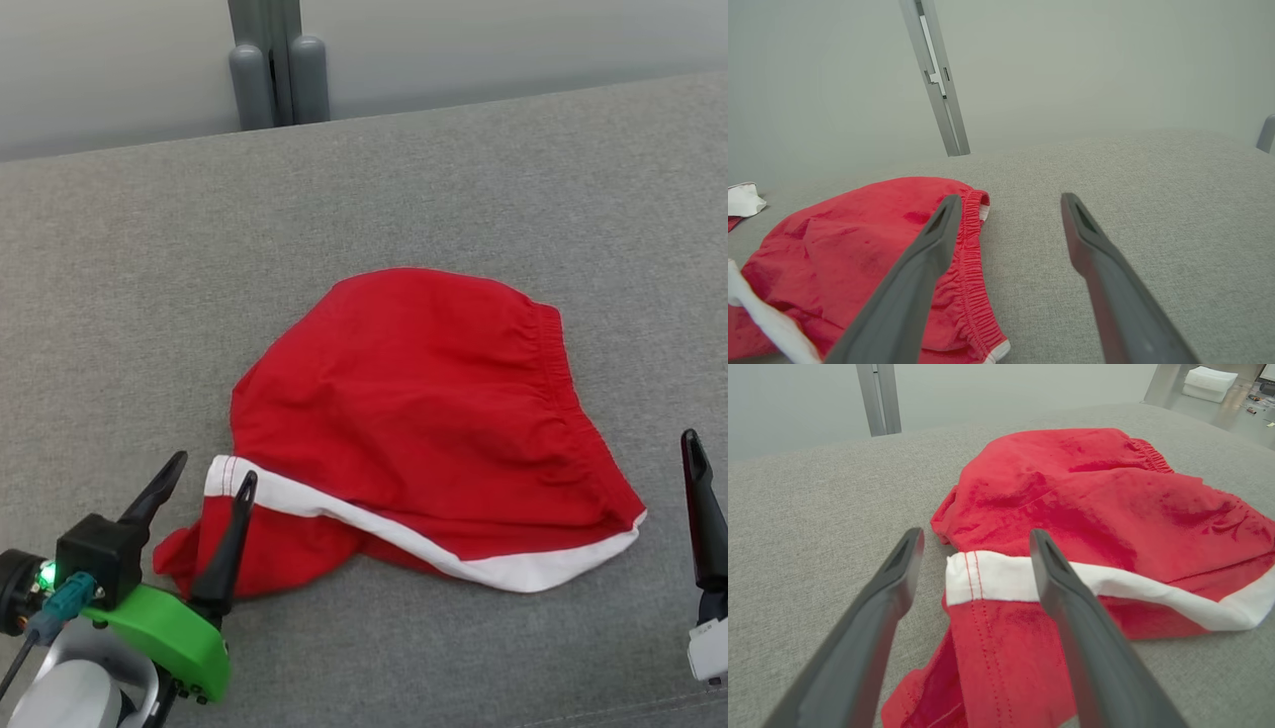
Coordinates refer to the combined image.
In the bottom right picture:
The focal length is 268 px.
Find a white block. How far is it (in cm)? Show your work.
Position in the image: (1209, 383)
Edge pixels: (1185, 379), (1228, 388)
Apparent size = sqrt((1228 - 1185)^2 + (388 - 379)^2) = 44 px
Real size: about 31.9 cm
Depth = focal length * real size / apparent size = 268 * 31.9 / 44 = 194.3 cm
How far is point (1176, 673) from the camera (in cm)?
15.4
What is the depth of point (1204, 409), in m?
1.974
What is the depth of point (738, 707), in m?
0.125
